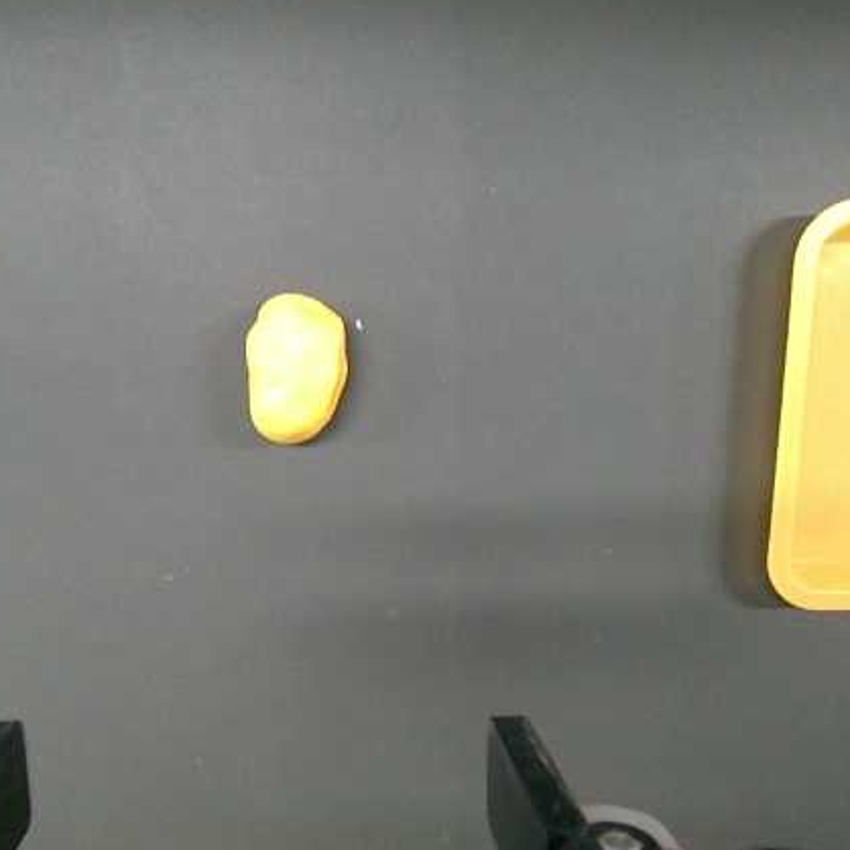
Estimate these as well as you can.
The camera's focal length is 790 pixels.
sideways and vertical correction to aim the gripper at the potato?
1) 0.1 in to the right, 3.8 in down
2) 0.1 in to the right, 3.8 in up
2
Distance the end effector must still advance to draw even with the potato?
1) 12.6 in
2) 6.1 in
1
